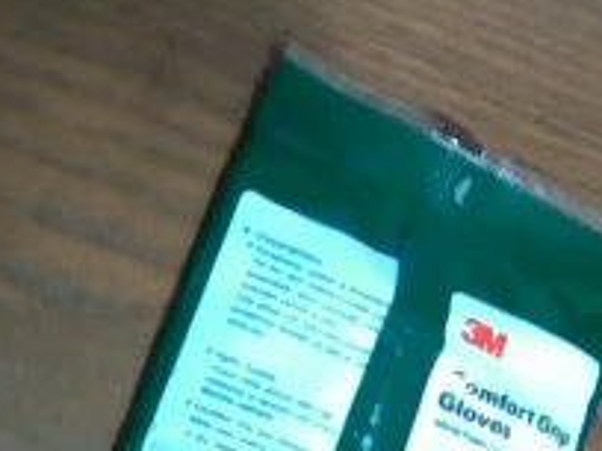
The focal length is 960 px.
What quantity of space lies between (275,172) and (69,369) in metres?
0.08

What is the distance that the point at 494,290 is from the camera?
0.971ft

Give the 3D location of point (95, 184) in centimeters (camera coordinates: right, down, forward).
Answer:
(-5.7, -1.1, 26.1)

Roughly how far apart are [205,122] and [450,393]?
0.10 meters

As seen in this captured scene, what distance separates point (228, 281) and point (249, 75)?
0.06 meters

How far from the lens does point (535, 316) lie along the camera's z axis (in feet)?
0.99

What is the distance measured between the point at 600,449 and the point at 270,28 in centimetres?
17.1

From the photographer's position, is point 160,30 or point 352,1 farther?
point 352,1

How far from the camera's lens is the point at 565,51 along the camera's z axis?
331 mm

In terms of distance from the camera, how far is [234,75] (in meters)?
0.28

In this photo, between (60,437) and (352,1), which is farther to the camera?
(352,1)

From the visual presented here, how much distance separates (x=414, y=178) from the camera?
29.2cm

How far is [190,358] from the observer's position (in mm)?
256

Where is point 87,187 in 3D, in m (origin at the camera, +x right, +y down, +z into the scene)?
(-0.059, -0.011, 0.260)

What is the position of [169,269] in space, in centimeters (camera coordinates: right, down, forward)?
(-3.8, 1.2, 26.8)

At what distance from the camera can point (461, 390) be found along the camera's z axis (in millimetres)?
284

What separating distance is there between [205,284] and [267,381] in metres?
0.03

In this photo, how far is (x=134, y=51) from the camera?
270 mm

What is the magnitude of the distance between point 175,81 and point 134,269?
5.5 cm

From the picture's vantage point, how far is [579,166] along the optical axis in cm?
32.8

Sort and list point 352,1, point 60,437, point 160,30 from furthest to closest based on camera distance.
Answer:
1. point 352,1
2. point 160,30
3. point 60,437

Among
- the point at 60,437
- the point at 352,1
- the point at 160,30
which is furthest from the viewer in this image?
the point at 352,1
